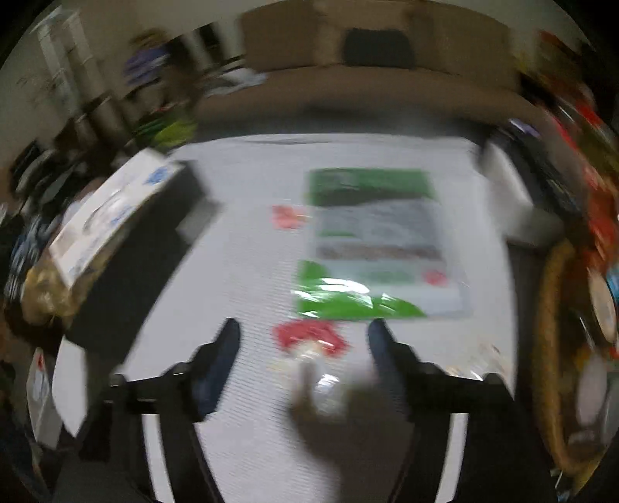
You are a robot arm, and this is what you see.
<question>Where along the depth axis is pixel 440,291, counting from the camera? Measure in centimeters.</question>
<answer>26 cm</answer>
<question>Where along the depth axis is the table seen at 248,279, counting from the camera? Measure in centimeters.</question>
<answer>32 cm</answer>
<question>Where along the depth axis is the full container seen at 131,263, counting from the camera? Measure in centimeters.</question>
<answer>27 cm</answer>
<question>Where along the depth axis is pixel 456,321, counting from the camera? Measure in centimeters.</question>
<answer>23 cm</answer>
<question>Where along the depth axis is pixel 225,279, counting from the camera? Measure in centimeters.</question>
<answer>33 cm</answer>
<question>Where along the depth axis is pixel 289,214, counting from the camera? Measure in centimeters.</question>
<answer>37 cm</answer>
